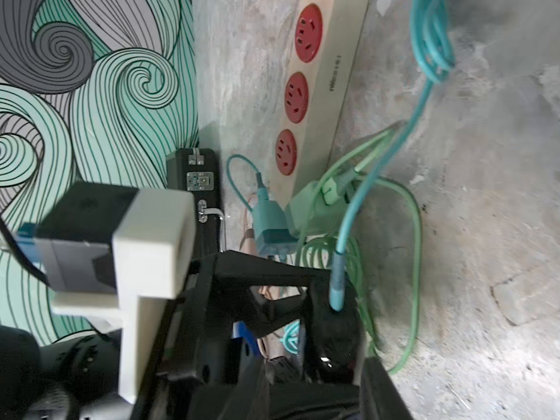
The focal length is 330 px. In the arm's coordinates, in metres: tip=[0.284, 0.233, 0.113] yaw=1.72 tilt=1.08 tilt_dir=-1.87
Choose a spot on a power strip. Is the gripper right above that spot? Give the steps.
Power strip: pixel (318, 66)
Going straight down, the gripper lands at: (517, 298)
Offset right in the picture ≈ -0.124 m
Offset up in the picture ≈ 0.122 m
Picture right, in the arm's axes = (cos(yaw), sin(yaw)) = (cos(1.72), sin(1.72)) = (-0.149, 0.989)
Picture up, in the arm's axes = (-sin(yaw), cos(yaw)) = (-0.989, -0.149)
Move = offset right · picture right + offset up · picture up = -0.124 · (-0.149, 0.989) + 0.122 · (-0.989, -0.149) = (-0.102, -0.141) m
Target = tip + move = (0.284, 0.233) + (-0.102, -0.141) = (0.182, 0.092) m
Distance to move = √((-0.102)² + (-0.141)²) = 0.174 m
Lined up (within 0.02 m)? 0.174 ≥ 0.02, so no
